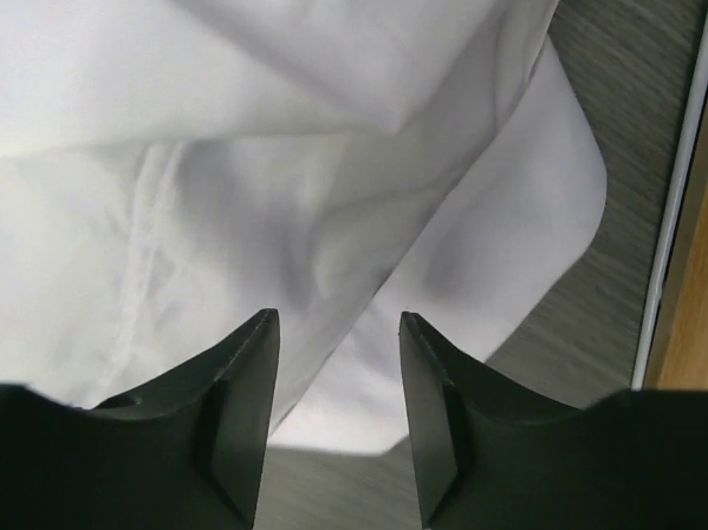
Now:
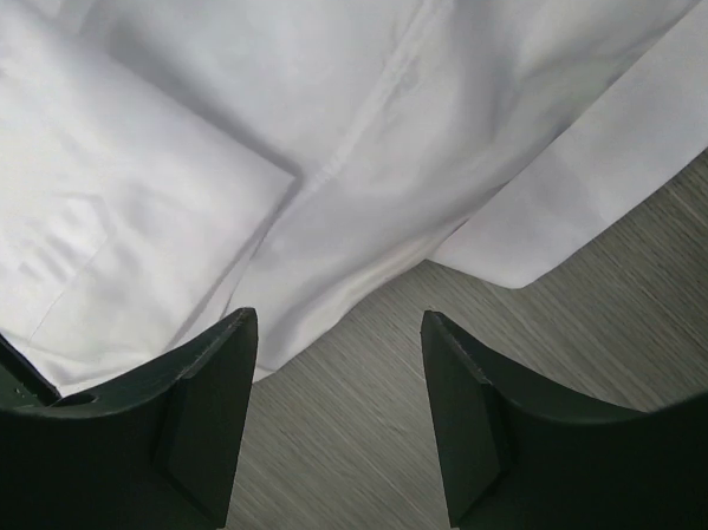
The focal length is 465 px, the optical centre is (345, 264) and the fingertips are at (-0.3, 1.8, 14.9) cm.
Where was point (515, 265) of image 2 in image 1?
[367, 434]
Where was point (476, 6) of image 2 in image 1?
[213, 179]
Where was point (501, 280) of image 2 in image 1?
[357, 451]
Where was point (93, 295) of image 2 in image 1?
out of view
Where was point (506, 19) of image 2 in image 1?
[260, 180]
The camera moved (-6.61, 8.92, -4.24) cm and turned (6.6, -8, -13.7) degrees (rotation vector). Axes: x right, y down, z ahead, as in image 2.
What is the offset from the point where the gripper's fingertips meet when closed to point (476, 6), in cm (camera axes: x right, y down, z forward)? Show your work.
In image 1: (213, 179)
Lens distortion: small
With the camera's turn undone = (213, 179) rotated by (-6.6, 8, 13.7) degrees = (298, 215)
Parallax in y = 215 − 6 = 209 px
Pixels from centre = 215 − 264 = -49 px
Depth = (focal length × move down − pixels from centre × move ahead) / parallax = (465 × 8.92 − (-49) × (-4.24)) / 209 = (4147.8 − 207.76) / 209 = 3940.04 / 209 = 18.9 cm
Right of the camera ≈ 5.4 cm
Down from the camera ≈ -10.7 cm
Offset = (right, down, depth) − fingertips = (5.4, -10.7, 18.9) − (-0.3, 1.8, 14.9) = (5.7, -12.5, 4.0) cm
Between the fingers? no
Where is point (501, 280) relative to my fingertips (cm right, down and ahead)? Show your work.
In image 1: (357, 451)
Lens distortion: small
With the camera's turn undone = (357, 451) rotated by (-6.6, 8, 13.7) degrees = (370, 523)
Parallax in y = 523 − 280 = 243 px
Pixels from centre = 523 − 264 = 259 px
Depth = (focal length × move down − pixels from centre × move ahead) / parallax = (465 × 8.92 − 259 × (-4.24)) / 243 = (4147.8 − (-1098.16)) / 243 = 5245.96 / 243 = 21.6 cm
Right of the camera = (x − centre x) × depth / focal length = (501 − 345) × 21.6 / 465 = 7.2 cm
Down from the camera = (y − centre y) × depth / focal length = (280 − 264) × 21.6 / 465 = 0.7 cm
Offset = (right, down, depth) − fingertips = (7.2, 0.7, 21.6) − (-0.3, 1.8, 14.9) = (7.5, -1.1, 6.7) cm
Between the fingers? no
